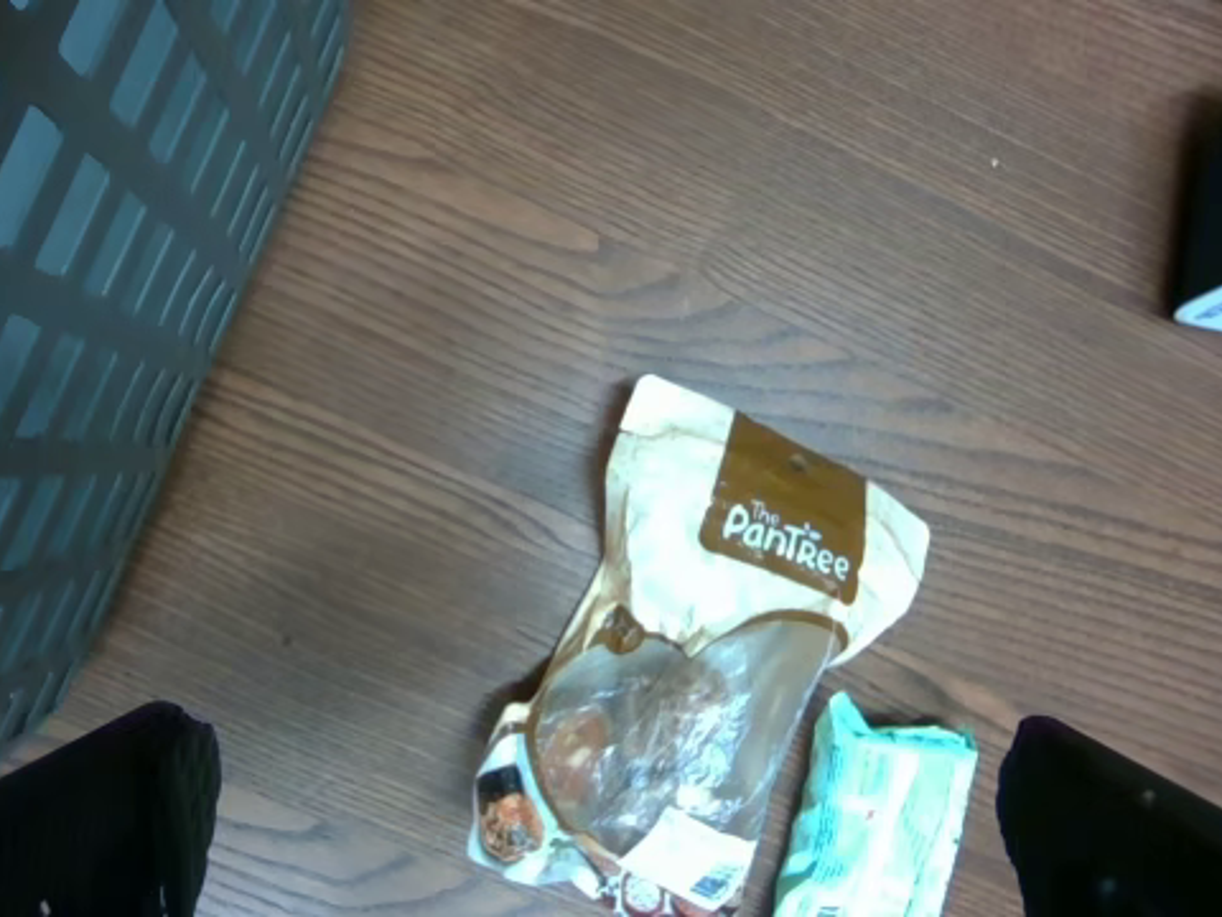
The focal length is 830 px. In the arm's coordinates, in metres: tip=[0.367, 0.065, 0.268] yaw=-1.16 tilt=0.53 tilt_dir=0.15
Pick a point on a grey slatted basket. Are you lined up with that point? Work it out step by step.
Grey slatted basket: at (47, 149)
Going straight down, the gripper lands at: (506, 569)
Offset right in the picture ≈ -0.101 m
Offset up in the picture ≈ 0.098 m
Picture right, in the arm's axes = (cos(yaw), sin(yaw)) = (cos(-1.16), sin(-1.16)) = (0.399, -0.917)
Picture up, in the arm's axes = (-sin(yaw), cos(yaw)) = (0.917, 0.399)
Move = offset right × picture right + offset up × picture up = -0.101 × (0.399, -0.917) + 0.098 × (0.917, 0.399) = (0.050, 0.132) m
Target = tip + move = (0.367, 0.065) + (0.050, 0.132) = (0.417, 0.197) m
Distance to move = √(0.050² + 0.132²) = 0.141 m
Lined up (within 0.02 m)? 0.141 ≥ 0.02, so no
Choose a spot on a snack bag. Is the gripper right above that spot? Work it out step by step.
Snack bag: at (765, 551)
Going straight down, the gripper lands at: (506, 569)
Offset right in the picture ≈ 0.100 m
Offset up in the picture ≈ 0.011 m
Picture right, in the arm's axes = (cos(yaw), sin(yaw)) = (cos(-1.16), sin(-1.16)) = (0.399, -0.917)
Picture up, in the arm's axes = (-sin(yaw), cos(yaw)) = (0.917, 0.399)
Move = offset right × picture right + offset up × picture up = 0.100 × (0.399, -0.917) + 0.011 × (0.917, 0.399) = (0.050, -0.087) m
Target = tip + move = (0.367, 0.065) + (0.050, -0.087) = (0.417, -0.022) m
Distance to move = √(0.050² + (-0.087)²) = 0.100 m
Lined up (within 0.02 m)? 0.100 ≥ 0.02, so no
